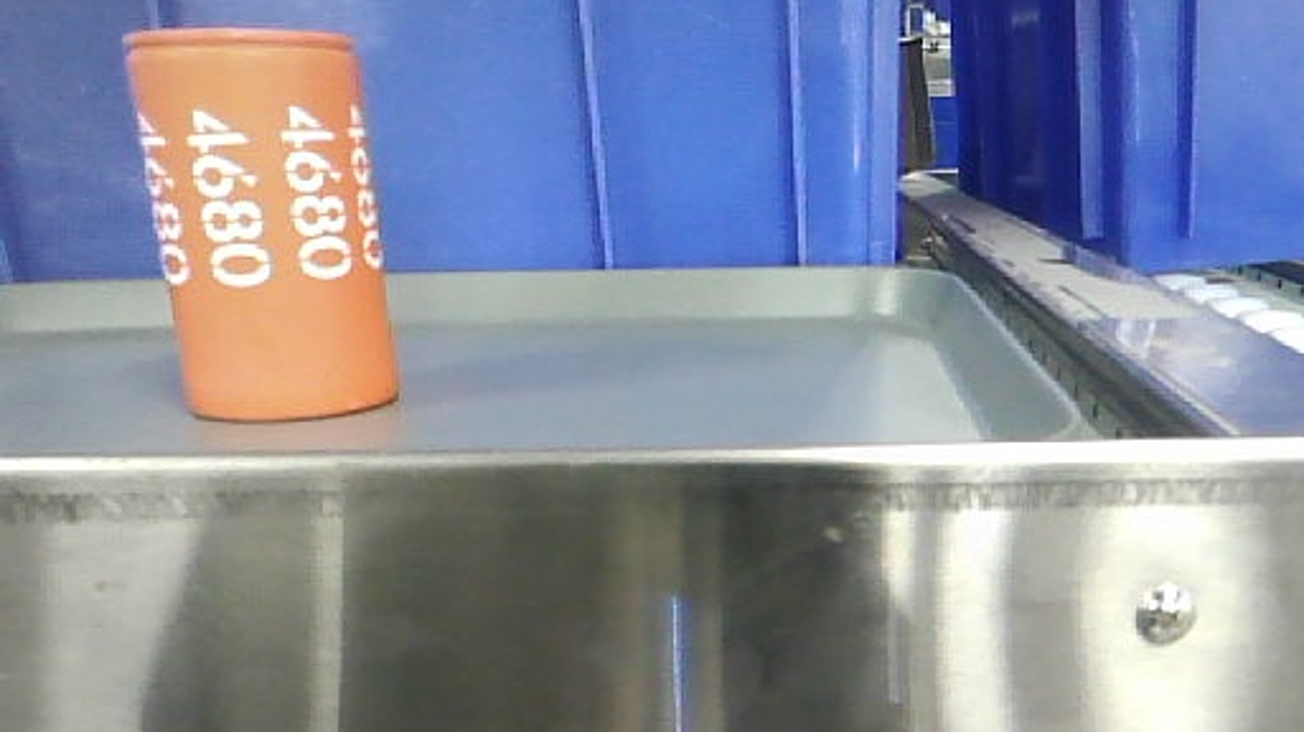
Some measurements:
The estimate for the length of the orange capacitor @ (263, 224) is 8.3 cm.
